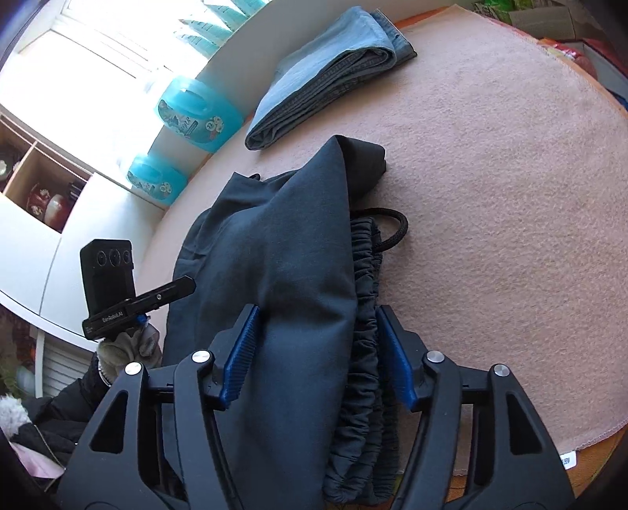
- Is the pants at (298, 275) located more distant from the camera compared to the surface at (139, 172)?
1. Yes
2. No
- 2
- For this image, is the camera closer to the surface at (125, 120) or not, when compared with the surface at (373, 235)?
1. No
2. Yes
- 1
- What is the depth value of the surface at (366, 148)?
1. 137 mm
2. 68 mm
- 1
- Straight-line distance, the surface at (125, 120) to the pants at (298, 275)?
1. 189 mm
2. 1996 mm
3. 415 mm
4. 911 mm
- 4
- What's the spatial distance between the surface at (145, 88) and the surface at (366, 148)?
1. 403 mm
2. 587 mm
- 2
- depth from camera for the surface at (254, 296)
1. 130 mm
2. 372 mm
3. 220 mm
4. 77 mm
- 1
